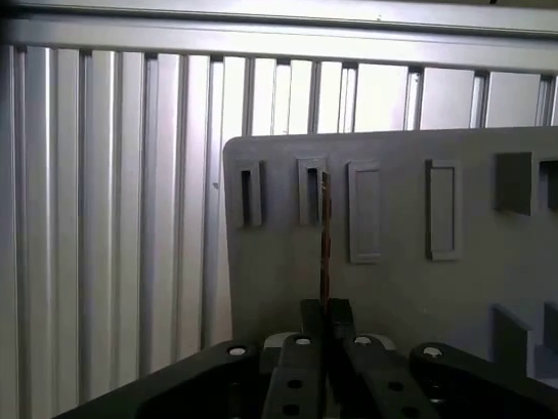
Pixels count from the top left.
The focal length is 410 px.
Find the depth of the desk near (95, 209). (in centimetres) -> 25.5 centimetres
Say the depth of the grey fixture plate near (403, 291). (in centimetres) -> 24.3 centimetres
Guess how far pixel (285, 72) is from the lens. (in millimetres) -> 241 millimetres
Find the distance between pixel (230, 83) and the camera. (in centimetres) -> 24.2 centimetres
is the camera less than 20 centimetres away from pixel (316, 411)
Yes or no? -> Yes
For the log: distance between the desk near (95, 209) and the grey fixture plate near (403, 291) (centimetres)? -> 19.6 centimetres
